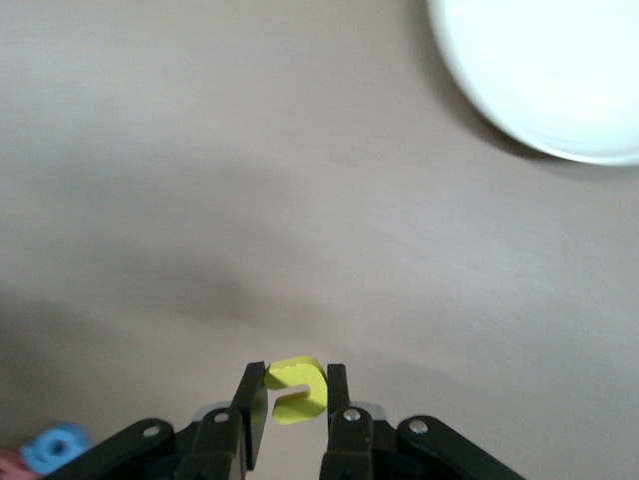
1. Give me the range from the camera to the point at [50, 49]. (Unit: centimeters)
~23.0 cm
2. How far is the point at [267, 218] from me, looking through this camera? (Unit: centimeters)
~23.9 cm
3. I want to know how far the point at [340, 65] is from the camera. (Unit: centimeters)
~23.5 cm
